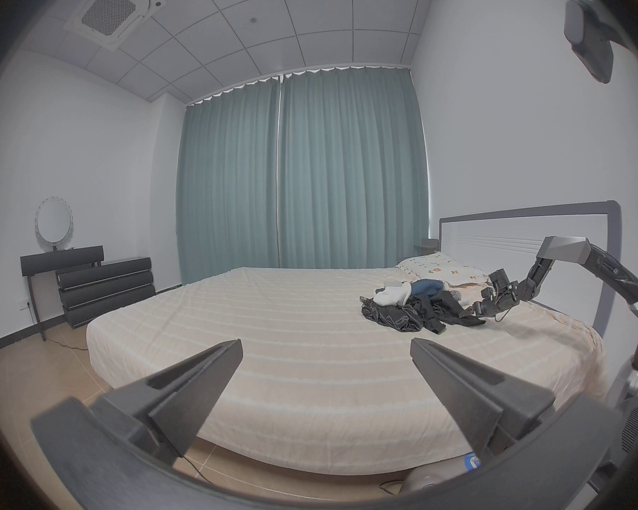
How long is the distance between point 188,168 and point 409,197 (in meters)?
2.947

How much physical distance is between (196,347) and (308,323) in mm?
393

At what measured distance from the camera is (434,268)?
106.2 cm

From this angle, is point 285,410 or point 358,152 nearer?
point 285,410

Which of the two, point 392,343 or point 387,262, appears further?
point 387,262

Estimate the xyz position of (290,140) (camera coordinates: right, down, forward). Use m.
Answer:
(-0.341, -1.327, 1.897)

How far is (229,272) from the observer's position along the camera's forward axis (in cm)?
160.7

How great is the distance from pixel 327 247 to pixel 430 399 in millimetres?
1773

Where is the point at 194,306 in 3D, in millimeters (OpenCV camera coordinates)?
(-610, 255, 779)

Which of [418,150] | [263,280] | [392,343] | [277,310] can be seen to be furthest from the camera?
[418,150]

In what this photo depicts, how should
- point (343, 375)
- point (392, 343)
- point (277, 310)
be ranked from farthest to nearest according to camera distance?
point (277, 310)
point (392, 343)
point (343, 375)

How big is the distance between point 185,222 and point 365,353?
9.129 ft

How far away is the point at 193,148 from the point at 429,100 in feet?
9.949

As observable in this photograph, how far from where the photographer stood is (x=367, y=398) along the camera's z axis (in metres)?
0.313

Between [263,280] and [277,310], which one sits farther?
[263,280]

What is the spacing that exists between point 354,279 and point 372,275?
0.182 m

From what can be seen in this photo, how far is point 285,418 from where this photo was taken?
282 mm

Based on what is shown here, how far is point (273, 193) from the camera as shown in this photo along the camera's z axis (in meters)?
2.007

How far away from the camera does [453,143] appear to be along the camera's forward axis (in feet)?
3.754

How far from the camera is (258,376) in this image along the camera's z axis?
1.267 feet

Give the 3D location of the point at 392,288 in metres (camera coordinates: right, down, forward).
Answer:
(0.312, 0.145, 0.737)

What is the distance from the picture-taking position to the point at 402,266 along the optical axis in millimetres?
1486

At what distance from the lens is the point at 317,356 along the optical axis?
0.470m
